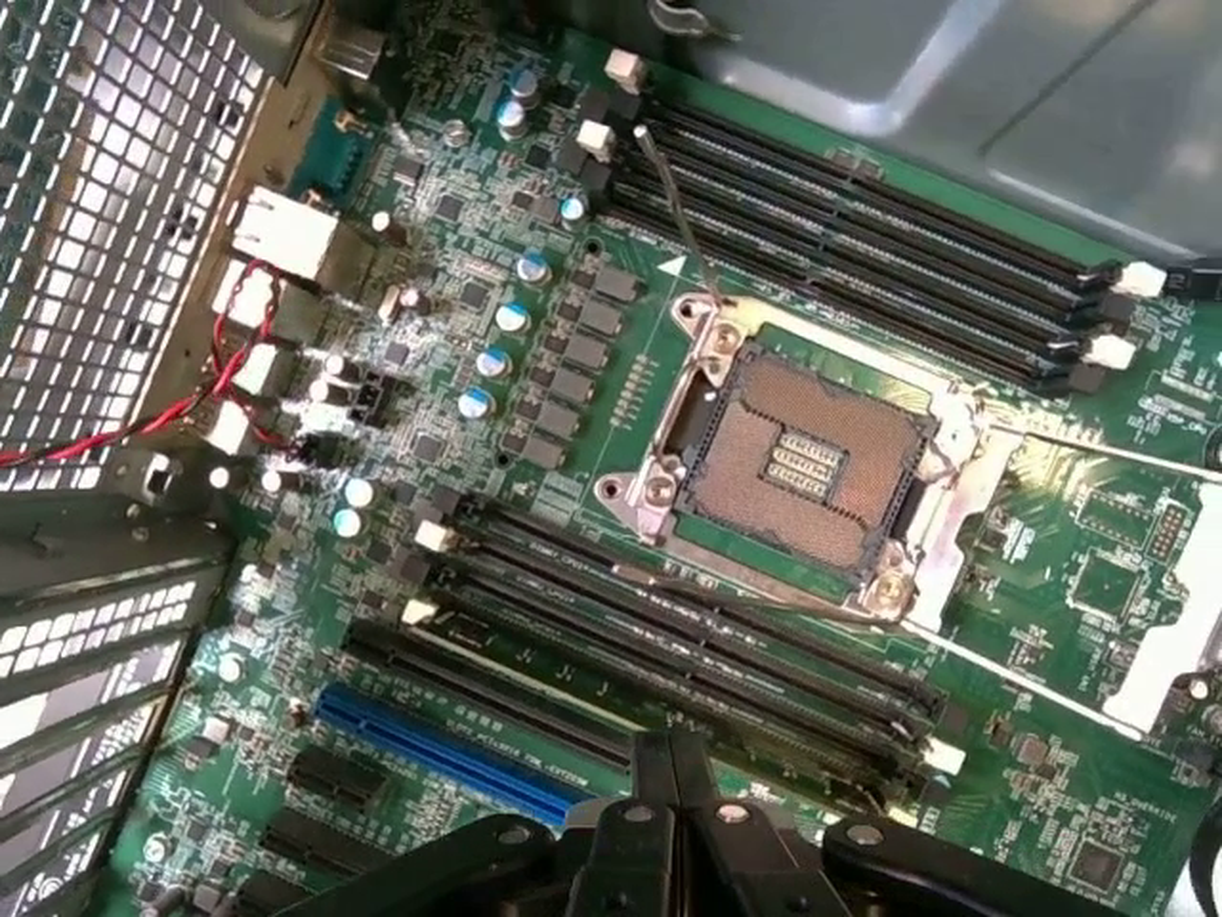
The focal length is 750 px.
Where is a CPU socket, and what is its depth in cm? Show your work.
Location: (860, 486)
Edge pixels: (667, 409), (957, 529)
Apparent size = sqrt((957 - 667)**2 + (529 - 409)**2) = 314 px
Physical size ~ 8.5 cm
Distance = focal length * physical size / apparent size = 750 * 8.5 / 314 = 20.3 cm
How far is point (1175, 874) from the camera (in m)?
0.210
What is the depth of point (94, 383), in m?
0.170
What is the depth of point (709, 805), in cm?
11.2
